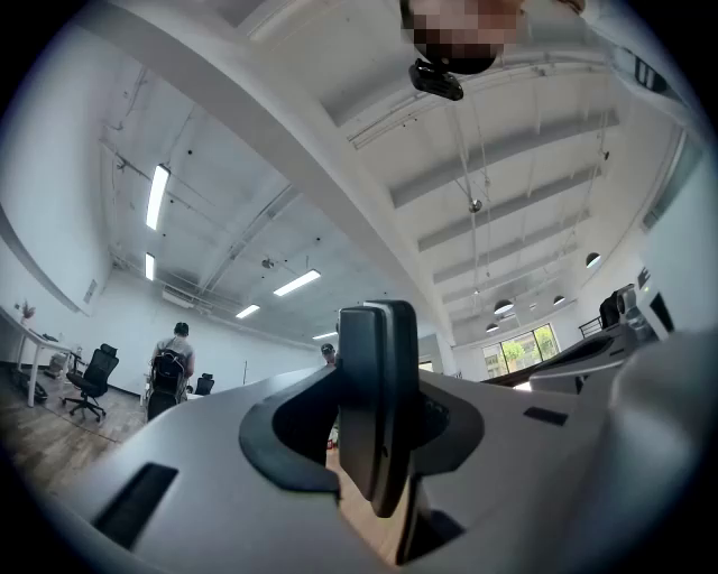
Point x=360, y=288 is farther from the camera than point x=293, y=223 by 2.16 m.
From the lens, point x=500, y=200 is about 2.64 m away.
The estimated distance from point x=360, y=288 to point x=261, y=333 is 4.26 m.
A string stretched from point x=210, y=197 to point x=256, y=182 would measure 0.92 m.
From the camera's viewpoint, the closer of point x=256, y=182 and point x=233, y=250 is point x=256, y=182.
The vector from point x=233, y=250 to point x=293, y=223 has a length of 1.54 m.
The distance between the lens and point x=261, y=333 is 5.93 m.
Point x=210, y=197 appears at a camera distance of 2.06 m.
